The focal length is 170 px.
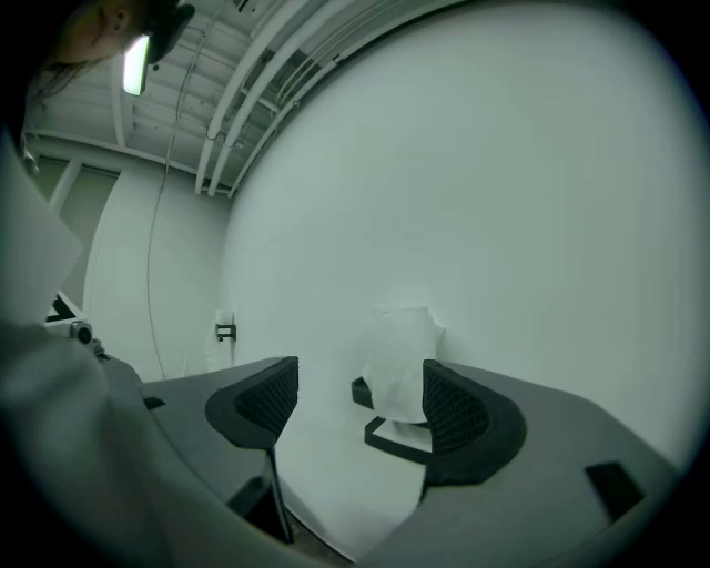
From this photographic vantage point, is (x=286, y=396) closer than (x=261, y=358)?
Yes

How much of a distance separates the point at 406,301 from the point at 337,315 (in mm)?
154

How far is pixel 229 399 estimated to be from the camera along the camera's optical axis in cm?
3.8

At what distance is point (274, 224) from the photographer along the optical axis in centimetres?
64.6

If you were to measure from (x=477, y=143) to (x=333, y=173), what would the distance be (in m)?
0.37

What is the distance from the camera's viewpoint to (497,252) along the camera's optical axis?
0.605 ft

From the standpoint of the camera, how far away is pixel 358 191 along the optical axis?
35.8 cm

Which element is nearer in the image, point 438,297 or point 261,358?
point 438,297

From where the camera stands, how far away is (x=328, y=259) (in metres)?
0.39

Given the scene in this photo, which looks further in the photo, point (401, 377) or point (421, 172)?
point (421, 172)

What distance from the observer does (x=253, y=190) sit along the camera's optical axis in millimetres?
1078

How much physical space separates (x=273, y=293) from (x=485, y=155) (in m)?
0.67

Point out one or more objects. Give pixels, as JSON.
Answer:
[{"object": "roll", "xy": [402, 358]}]

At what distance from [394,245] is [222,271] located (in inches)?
71.95

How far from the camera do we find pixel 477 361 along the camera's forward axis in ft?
0.60

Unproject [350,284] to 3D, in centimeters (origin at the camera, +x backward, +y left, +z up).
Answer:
(-33.8, 1.3, -0.7)

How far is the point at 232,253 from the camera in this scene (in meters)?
1.19

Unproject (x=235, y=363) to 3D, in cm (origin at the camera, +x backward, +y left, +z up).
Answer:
(-85.2, 75.0, -51.3)
